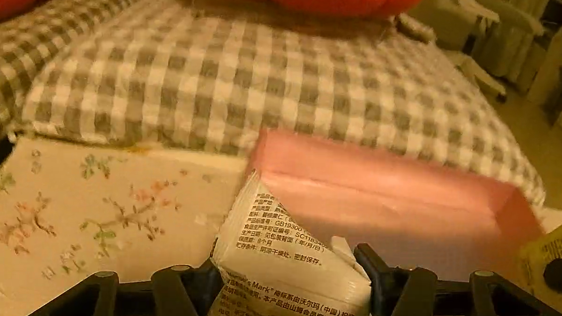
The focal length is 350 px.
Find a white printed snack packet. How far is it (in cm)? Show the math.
Pixel: (291, 291)
Opposite edges: (212, 260), (367, 276)
Size in the image = √((367 − 212)² + (276 − 260)²) = 156 px
Actual size ≈ 5.3 cm
Distance = focal length × actual size / size in the image = 350 × 5.3 / 156 = 11.9 cm
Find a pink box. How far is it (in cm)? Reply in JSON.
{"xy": [450, 221], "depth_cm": 29.8}
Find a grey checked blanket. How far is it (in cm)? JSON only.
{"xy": [188, 69], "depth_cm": 28.5}
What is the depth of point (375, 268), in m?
0.112
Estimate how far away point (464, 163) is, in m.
0.324
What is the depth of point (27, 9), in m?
0.353
